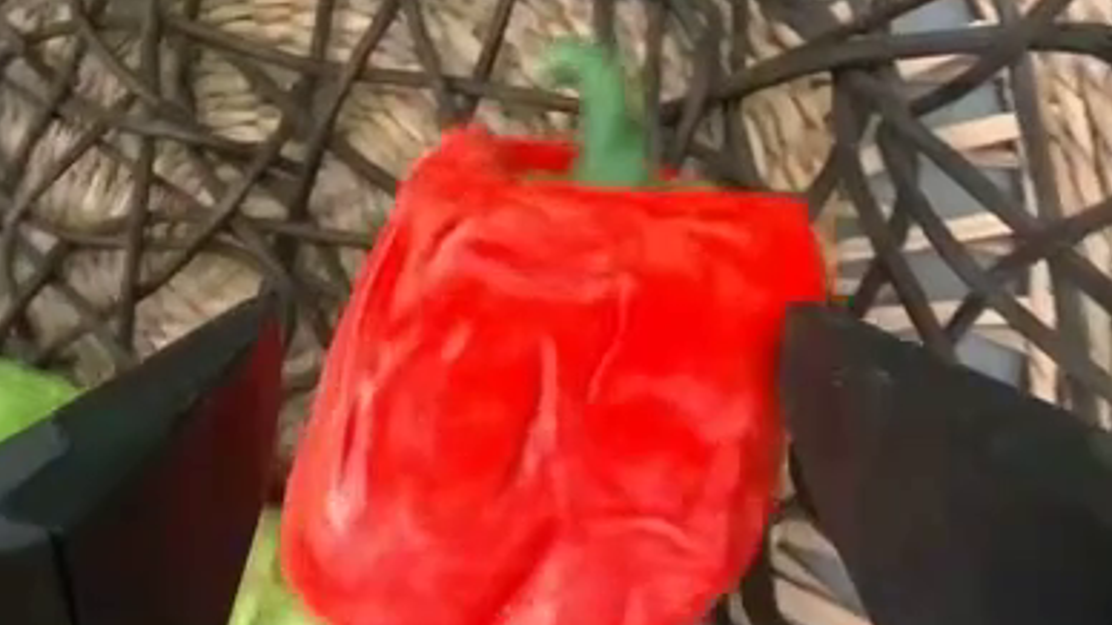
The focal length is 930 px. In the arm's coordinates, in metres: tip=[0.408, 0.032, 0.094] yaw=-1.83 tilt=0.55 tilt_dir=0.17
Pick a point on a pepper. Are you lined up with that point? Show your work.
Pepper: pixel (528, 508)
Where the gripper would land: (546, 338)
Error right in the picture ≈ -0.004 m
Error up in the picture ≈ -0.022 m
Picture right, in the arm's axes = (cos(yaw), sin(yaw)) = (cos(-1.83), sin(-1.83)) = (-0.256, -0.967)
Picture up, in the arm's axes = (-sin(yaw), cos(yaw)) = (0.967, -0.256)
Move = error right * picture right + error up * picture up = -0.004 * (-0.256, -0.967) + (-0.022) * (0.967, -0.256) = (-0.020, 0.009) m
New position = tip + move = (0.408, 0.032) + (-0.020, 0.009) = (0.388, 0.041) m
Length of the move = sqrt((-0.020)^2 + 0.009^2) = 0.022 m
Lined up (within 0.02 m)? 0.022 >= 0.02, so no
